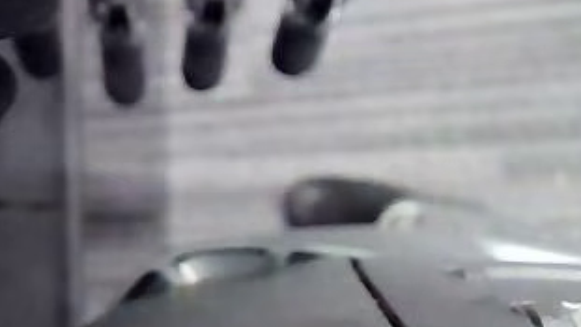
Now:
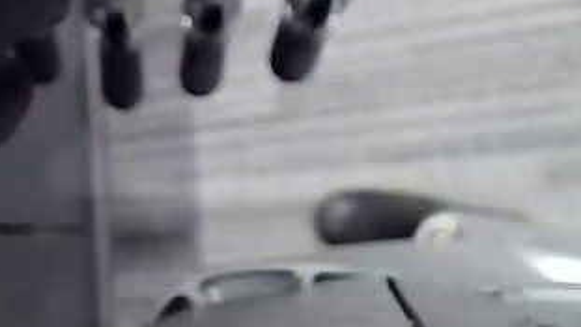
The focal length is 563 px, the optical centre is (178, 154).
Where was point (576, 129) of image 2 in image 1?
[536, 124]
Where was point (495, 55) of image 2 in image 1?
[464, 48]
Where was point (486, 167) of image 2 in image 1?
[450, 158]
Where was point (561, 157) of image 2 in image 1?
[521, 151]
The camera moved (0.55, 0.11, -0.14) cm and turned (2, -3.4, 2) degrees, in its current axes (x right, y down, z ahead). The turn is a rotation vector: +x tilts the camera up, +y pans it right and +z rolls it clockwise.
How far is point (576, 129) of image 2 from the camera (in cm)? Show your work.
In image 1: (536, 124)
Lens distortion: small
Corrected for the turn = (536, 124) rotated by (-2, 3.4, -2) degrees = (583, 129)
Parallax in x = 583 − 576 = 7 px, too small to triangulate
Depth ≈ 49.1 cm
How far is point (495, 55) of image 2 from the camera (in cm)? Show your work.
In image 1: (464, 48)
Lens distortion: small
Corrected for the turn = (464, 48) rotated by (-2, 3.4, -2) degrees = (502, 54)
Parallax in x = 502 − 495 = 7 px, too small to triangulate
Depth ≈ 51.5 cm
